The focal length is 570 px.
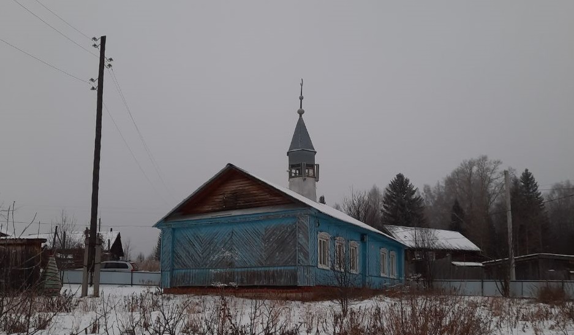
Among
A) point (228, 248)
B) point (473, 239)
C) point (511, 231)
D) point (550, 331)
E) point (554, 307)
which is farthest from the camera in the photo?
point (473, 239)

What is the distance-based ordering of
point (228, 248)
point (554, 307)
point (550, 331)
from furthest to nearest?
point (228, 248) > point (554, 307) > point (550, 331)

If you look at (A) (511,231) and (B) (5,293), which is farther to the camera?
(A) (511,231)

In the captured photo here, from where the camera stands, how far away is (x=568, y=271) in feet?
118

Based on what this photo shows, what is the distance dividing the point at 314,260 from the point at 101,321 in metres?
10.5

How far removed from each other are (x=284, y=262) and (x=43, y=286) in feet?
26.1

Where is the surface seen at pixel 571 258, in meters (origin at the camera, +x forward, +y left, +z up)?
(36.66, -18.22, -5.83)

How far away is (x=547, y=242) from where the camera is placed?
205 feet

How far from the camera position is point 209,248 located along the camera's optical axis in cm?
2231

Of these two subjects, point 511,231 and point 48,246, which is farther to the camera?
point 48,246

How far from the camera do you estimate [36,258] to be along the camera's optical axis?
1727cm

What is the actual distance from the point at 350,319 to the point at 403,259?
2546 centimetres

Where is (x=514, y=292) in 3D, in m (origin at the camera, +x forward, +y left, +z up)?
(29.52, -11.76, -6.43)

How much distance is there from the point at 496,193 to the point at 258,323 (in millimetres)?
57730

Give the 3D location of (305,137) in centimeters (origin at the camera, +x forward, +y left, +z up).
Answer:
(3362, -112, 178)

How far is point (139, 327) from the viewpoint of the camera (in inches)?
388

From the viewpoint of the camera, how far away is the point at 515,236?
59.8 meters

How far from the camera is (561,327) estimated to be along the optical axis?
40.8ft

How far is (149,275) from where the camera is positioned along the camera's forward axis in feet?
106

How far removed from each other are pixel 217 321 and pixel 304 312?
16.2 feet

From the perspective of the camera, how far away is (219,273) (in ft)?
71.4

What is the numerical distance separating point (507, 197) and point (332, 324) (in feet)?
87.7

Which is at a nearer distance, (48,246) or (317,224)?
(317,224)
